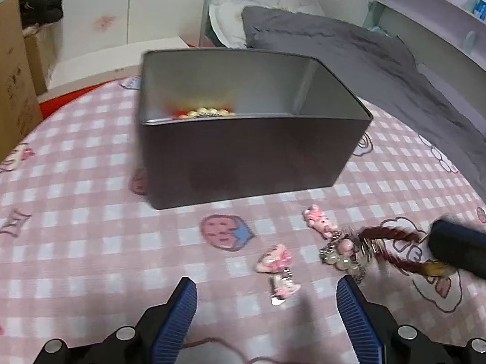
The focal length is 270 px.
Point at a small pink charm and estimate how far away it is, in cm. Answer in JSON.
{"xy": [314, 216], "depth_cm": 18.1}
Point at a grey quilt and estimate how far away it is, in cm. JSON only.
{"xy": [376, 66], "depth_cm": 99.9}
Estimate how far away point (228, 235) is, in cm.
16.1
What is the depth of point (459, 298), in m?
0.171
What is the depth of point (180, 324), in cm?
9.2
